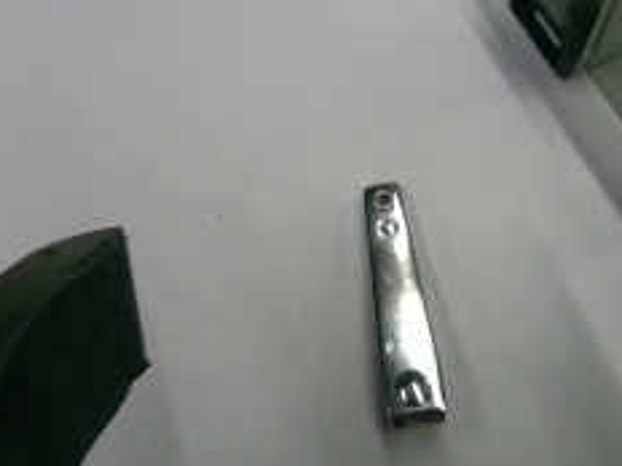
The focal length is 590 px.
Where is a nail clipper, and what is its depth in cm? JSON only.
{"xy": [400, 303], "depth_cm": 12.9}
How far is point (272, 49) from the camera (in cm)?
16.2
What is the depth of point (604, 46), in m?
0.13
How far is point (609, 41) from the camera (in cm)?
13.1
